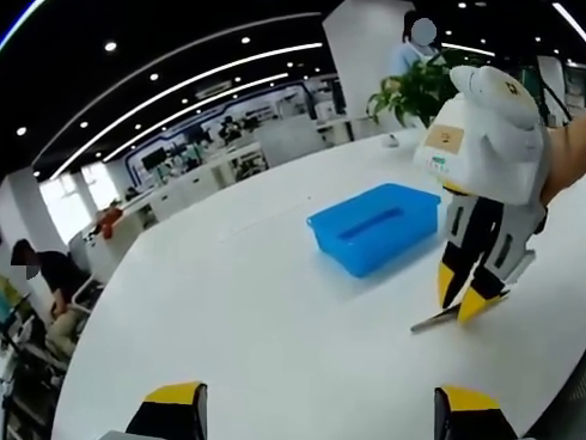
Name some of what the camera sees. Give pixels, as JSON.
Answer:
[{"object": "blue container", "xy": [379, 227]}]

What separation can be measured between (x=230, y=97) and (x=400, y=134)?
4773mm

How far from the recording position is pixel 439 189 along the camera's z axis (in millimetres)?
456

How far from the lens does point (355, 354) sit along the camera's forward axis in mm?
205

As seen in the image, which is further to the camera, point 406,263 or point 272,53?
point 272,53

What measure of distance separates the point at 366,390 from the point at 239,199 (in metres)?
0.740

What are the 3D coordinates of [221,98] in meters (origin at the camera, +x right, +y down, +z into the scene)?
(-1.562, -2.647, 4.848)

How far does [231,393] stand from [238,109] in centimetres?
551.0

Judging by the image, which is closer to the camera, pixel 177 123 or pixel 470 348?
pixel 470 348

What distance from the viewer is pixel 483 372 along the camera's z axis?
13.4 centimetres

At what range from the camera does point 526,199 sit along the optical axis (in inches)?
3.54

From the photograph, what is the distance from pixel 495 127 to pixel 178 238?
2.551 ft

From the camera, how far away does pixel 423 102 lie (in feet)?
1.935

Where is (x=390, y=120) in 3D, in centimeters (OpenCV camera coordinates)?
(119.9, -133.9, 291.8)

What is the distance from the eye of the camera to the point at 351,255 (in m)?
0.287

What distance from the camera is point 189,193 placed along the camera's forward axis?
2568 mm

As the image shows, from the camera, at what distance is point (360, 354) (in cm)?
20.3

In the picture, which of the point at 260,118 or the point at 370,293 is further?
the point at 260,118
